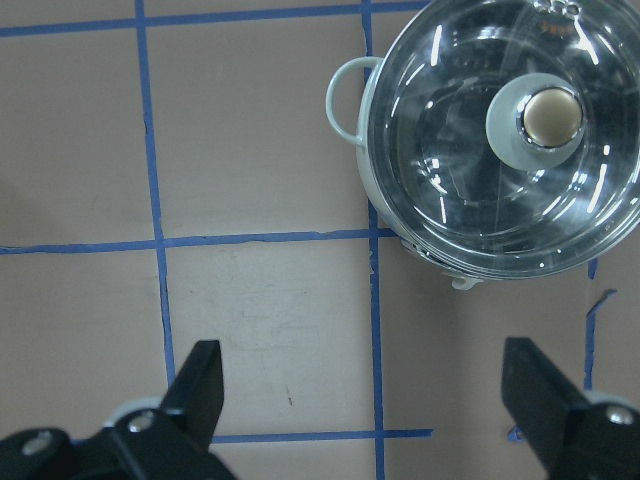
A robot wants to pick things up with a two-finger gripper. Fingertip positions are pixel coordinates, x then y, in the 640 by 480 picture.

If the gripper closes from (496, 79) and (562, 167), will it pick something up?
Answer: Yes

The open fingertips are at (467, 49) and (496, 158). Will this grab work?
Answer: No

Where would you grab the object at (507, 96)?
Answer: [[521, 184], [533, 56]]

